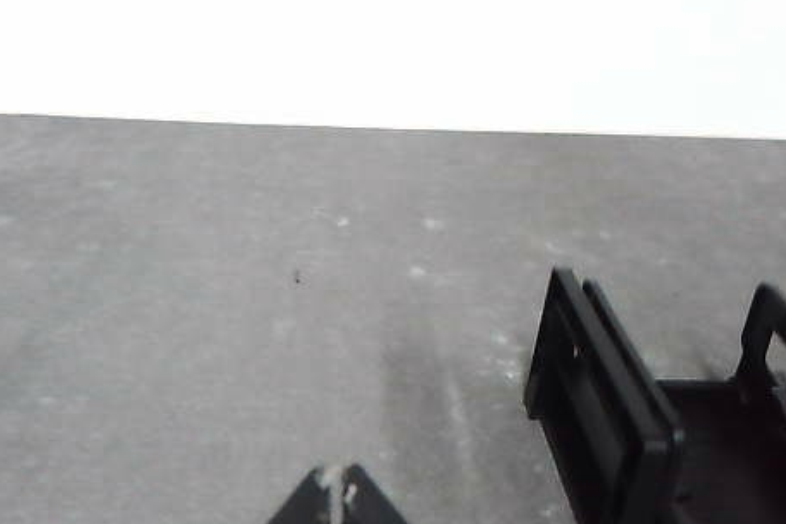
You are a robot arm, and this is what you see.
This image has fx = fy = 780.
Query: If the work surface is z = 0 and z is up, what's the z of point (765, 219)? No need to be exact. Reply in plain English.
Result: Point (765, 219) is 0 mm above the work surface.
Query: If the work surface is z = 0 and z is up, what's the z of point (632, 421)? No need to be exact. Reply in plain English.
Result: Measured up from the work surface, point (632, 421) is at 75 mm.
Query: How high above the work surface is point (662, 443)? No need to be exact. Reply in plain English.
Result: Relative to the work surface, the height of point (662, 443) is 76 mm.
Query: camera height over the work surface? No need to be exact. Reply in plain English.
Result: The lens's height over the work surface is 242 mm.
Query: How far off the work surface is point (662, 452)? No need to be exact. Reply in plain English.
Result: Measured up from the work surface, point (662, 452) is at 74 mm.
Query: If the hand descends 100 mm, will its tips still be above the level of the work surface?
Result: yes
